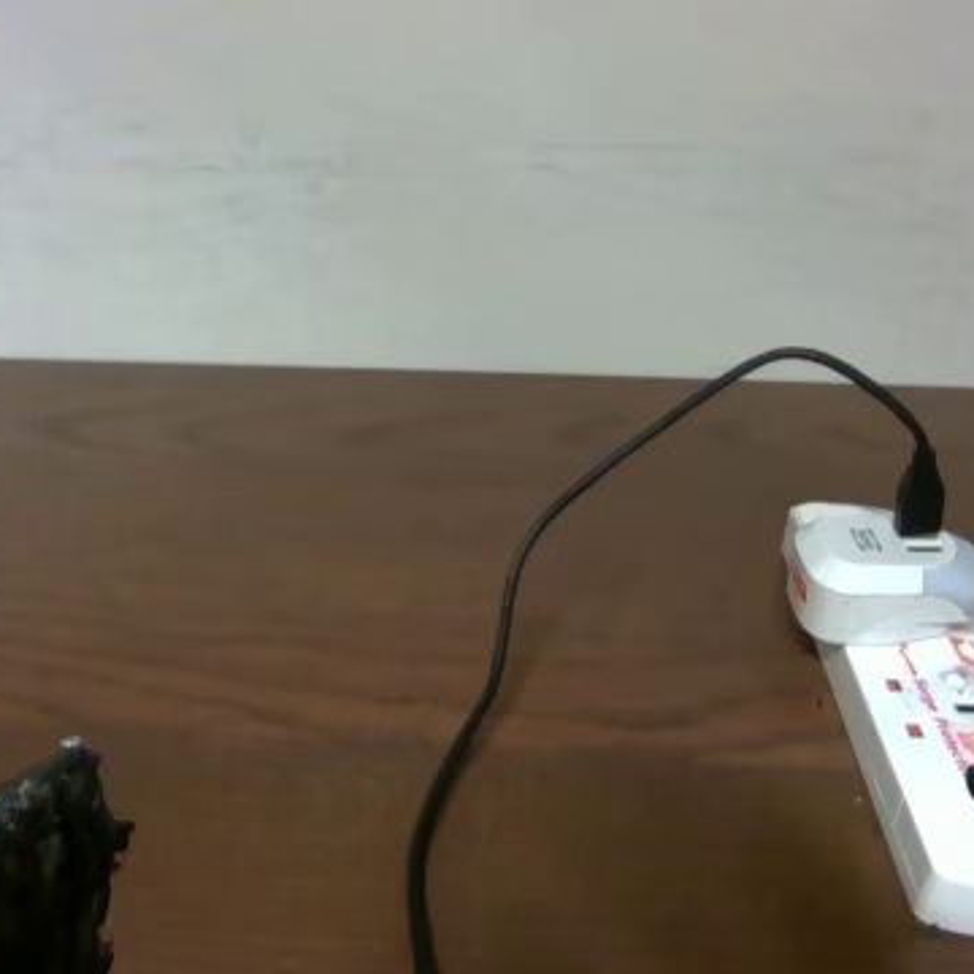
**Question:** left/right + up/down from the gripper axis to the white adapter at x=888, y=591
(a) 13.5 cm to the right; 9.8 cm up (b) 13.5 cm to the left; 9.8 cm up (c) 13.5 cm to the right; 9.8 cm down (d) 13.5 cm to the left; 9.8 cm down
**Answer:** c

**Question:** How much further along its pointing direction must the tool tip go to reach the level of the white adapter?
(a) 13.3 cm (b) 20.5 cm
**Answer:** b

